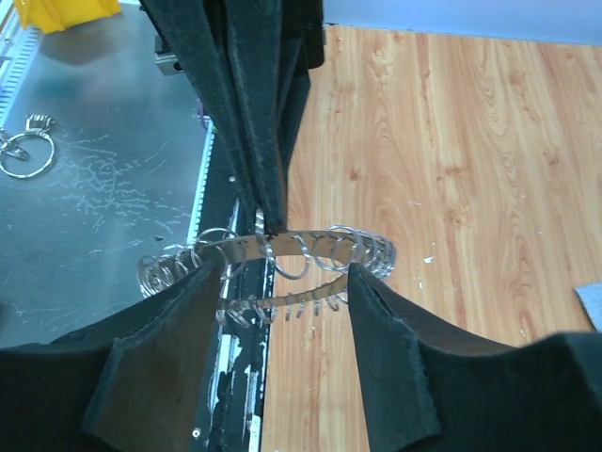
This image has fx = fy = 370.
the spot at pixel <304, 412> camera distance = 45.6 cm
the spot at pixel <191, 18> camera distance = 11.2 cm
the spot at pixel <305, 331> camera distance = 49.5 cm
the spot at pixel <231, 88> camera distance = 12.3 cm
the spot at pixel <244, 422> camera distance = 44.9 cm
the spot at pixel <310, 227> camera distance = 55.5 cm
